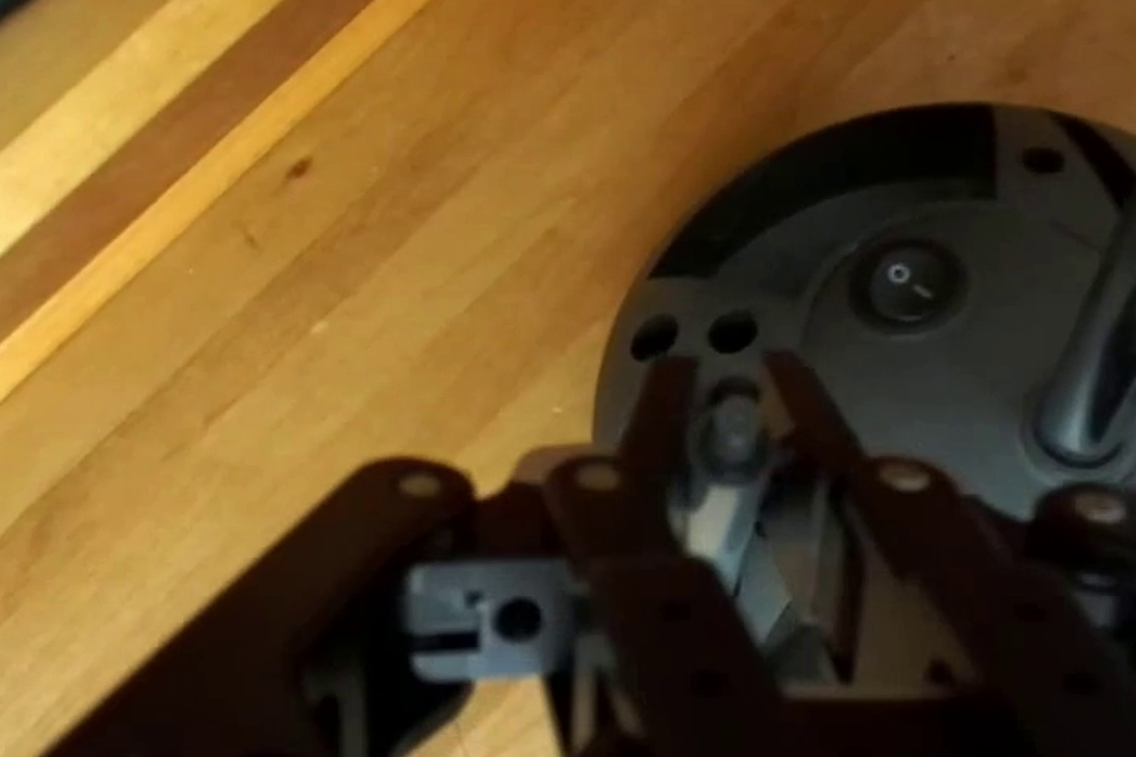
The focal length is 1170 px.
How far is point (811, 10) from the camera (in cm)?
36.6
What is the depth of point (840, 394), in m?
0.22
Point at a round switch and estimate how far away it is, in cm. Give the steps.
Pixel: (910, 273)
Edges: (853, 285), (963, 285)
Span in pixels = 963 − 853 = 110 px
Physical span ≈ 2.0 cm
Distance from the camera = focal length × physical span ÷ span in pixels = 1170 × 2.0 ÷ 110 = 21.3 cm
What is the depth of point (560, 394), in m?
0.34
